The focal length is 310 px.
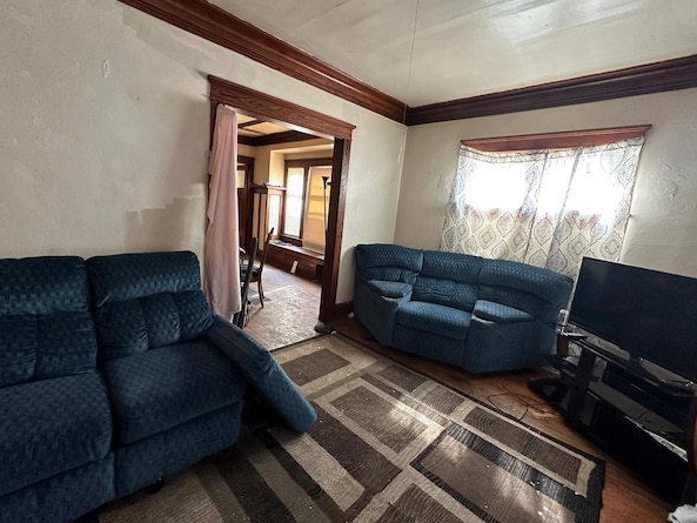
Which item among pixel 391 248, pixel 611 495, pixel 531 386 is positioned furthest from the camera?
pixel 391 248

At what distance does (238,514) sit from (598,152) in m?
3.52

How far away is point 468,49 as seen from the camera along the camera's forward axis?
2.27m

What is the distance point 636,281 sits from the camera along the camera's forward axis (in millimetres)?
2030

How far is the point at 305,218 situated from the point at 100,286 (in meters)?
4.31

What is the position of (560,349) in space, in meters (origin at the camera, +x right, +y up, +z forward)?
(1.66, -0.69, 2.46)

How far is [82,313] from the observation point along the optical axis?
1603 mm

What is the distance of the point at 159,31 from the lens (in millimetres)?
1880

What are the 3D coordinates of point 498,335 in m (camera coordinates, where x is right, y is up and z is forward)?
(1.27, -0.62, 2.65)

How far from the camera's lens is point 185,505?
4.50 feet

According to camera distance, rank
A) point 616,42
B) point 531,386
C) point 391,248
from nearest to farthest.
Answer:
1. point 616,42
2. point 531,386
3. point 391,248

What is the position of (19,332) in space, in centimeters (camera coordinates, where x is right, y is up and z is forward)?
(-153, -33, 139)

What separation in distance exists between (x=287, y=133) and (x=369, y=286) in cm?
351

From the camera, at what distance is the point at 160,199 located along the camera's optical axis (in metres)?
2.08

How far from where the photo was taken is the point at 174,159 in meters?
2.09

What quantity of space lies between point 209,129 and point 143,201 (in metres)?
0.69

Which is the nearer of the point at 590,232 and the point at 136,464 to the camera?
the point at 136,464

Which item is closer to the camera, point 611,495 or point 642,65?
point 611,495

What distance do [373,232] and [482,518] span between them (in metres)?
2.83

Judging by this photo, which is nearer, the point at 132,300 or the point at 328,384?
the point at 132,300

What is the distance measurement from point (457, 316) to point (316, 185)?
3.75 m

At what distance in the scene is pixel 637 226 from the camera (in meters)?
2.47

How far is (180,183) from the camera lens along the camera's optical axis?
2147 millimetres
